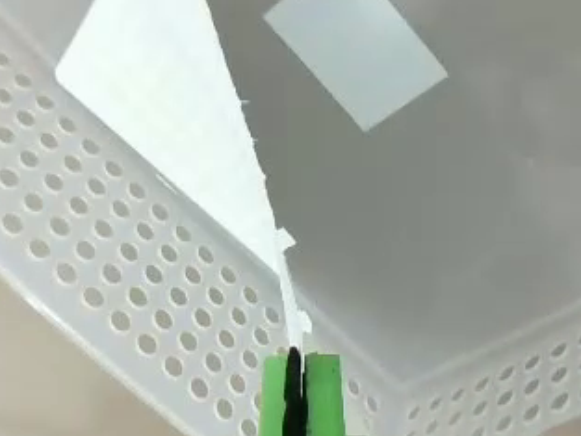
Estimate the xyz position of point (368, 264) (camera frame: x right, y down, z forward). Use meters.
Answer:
(0.029, 0.017, 0.250)

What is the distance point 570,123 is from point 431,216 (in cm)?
5.9

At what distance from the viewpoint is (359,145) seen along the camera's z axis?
0.22 meters

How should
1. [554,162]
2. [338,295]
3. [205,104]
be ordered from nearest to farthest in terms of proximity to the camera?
[554,162] < [205,104] < [338,295]

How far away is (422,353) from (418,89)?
0.377 ft

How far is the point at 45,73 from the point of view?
0.24 m

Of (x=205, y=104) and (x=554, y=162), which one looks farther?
(x=205, y=104)

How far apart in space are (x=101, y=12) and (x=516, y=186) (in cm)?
15.5

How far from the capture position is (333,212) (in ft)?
0.79

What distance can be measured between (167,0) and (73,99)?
0.206 feet

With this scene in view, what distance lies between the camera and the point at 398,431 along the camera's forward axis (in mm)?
272

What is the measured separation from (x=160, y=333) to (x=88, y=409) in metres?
0.19

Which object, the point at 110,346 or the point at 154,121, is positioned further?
the point at 154,121

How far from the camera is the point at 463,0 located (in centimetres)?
18.5

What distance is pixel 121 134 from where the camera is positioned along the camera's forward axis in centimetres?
25.0

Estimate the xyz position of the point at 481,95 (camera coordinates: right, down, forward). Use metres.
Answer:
(0.059, -0.038, 0.200)

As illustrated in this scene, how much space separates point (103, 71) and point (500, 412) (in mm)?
193

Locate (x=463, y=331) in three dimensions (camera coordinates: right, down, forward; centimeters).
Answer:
(6.7, 4.4, 25.5)

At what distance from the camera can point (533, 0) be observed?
0.18m

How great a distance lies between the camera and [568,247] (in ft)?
0.72

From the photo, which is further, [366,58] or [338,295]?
[338,295]

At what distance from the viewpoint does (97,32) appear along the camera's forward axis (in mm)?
228

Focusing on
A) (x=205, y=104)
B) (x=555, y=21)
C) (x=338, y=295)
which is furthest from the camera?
(x=338, y=295)
